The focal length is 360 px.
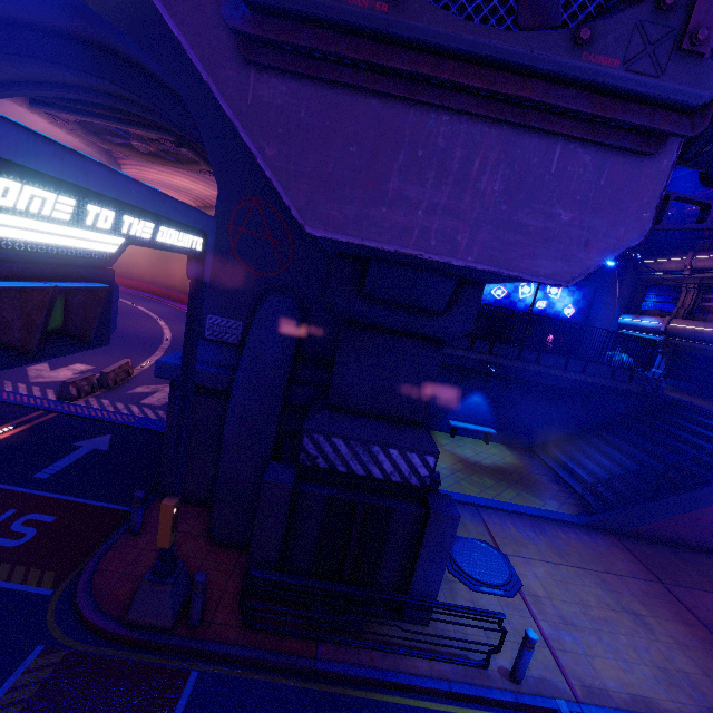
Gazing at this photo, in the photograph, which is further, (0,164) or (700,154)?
(700,154)

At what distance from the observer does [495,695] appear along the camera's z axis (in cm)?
651

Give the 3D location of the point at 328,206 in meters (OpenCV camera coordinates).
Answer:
(-0.32, -1.69, 4.02)

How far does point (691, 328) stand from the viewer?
77.7 ft

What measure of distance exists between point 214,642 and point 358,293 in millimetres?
6885

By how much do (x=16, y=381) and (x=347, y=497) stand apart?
54.5 feet

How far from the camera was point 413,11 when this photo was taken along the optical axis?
283 centimetres

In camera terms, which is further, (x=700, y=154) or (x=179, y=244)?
(x=700, y=154)

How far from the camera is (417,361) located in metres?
7.39

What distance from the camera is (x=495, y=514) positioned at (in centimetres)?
1245

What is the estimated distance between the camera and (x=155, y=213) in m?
3.96

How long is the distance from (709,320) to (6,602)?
3491cm

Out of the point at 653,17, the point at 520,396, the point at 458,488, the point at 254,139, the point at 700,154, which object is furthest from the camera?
the point at 520,396

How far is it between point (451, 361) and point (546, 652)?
12.2m

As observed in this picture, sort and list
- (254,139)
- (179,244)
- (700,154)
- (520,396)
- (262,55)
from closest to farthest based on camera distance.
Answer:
(262,55) → (254,139) → (179,244) → (700,154) → (520,396)

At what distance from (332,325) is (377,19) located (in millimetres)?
6803

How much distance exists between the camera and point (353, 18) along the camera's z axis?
287cm

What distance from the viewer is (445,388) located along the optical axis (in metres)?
18.5

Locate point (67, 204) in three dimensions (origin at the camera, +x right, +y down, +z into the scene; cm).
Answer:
(-231, -121, 285)

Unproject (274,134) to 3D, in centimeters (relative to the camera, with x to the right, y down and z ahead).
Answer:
(-89, -242, 388)

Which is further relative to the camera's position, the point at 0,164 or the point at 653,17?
the point at 653,17

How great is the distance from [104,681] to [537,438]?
754 inches

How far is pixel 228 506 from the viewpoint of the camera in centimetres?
843
